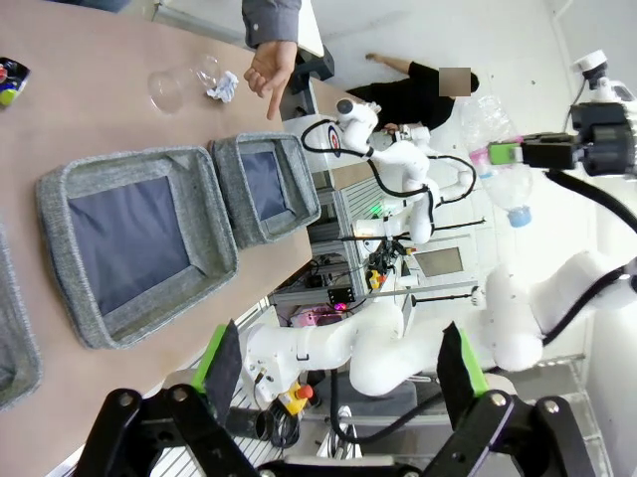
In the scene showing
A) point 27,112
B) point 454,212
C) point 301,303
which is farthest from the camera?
point 454,212

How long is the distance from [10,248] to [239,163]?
0.424 meters

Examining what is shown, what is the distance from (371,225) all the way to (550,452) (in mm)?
1881

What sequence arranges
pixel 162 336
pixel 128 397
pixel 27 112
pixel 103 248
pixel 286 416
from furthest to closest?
1. pixel 286 416
2. pixel 162 336
3. pixel 103 248
4. pixel 27 112
5. pixel 128 397

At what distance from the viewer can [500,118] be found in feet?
1.216

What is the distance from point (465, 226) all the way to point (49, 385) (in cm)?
271.1

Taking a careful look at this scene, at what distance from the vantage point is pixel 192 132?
2.052 ft

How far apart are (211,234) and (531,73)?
2627 millimetres

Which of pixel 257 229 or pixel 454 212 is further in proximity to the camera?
pixel 454 212

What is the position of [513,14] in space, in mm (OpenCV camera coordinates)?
(1413, -1702, 2032)

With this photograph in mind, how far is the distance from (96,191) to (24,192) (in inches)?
4.29

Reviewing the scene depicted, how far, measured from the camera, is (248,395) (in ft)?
2.870

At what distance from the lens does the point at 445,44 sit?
227.0 cm

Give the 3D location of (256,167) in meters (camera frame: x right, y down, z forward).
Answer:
(-0.151, -0.174, 0.806)

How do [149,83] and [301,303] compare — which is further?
[301,303]

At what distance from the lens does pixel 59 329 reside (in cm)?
34.7

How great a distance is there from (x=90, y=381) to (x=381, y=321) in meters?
0.624

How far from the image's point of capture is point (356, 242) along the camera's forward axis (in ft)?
6.066

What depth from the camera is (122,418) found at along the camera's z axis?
0.262 ft

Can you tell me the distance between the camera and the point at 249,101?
0.825m

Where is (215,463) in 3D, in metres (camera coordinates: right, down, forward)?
(-0.026, 0.053, 0.073)

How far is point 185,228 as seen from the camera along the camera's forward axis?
57.4 cm

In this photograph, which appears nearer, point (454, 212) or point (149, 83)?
point (149, 83)
